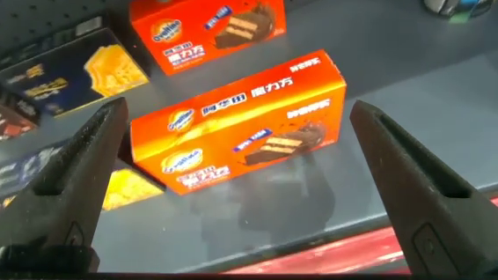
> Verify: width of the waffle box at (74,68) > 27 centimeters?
no
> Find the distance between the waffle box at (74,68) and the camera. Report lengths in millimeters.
363 millimeters
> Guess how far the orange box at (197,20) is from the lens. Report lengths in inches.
13.6 inches
